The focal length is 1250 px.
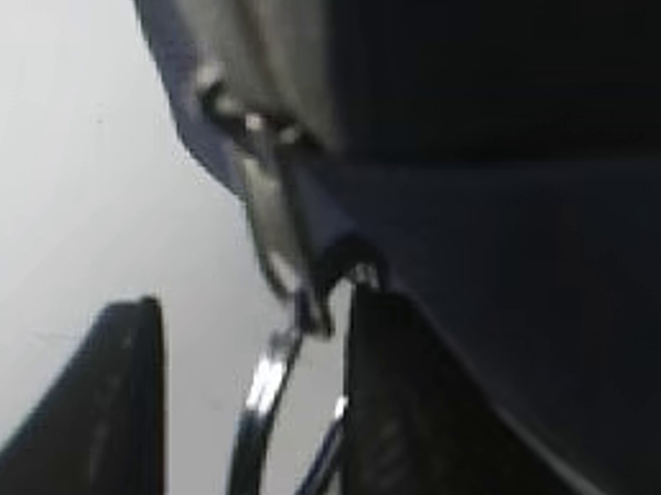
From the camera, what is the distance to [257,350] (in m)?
0.188

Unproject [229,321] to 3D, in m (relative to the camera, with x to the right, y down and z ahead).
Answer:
(-0.015, 0.011, 0.191)

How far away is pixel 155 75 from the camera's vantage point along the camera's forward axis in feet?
0.727

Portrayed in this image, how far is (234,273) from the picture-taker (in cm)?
19.6

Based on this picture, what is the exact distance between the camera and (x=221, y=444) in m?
0.181

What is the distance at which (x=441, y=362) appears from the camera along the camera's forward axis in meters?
0.103

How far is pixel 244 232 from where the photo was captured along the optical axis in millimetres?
200

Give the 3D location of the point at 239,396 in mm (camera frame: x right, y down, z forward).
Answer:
(-13, 21, 184)

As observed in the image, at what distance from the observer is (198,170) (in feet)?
0.684

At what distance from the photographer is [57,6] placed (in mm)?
236

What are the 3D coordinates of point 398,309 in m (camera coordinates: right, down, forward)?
(0.006, 0.005, 0.113)

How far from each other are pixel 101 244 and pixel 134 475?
109 mm

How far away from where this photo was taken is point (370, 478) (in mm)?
101
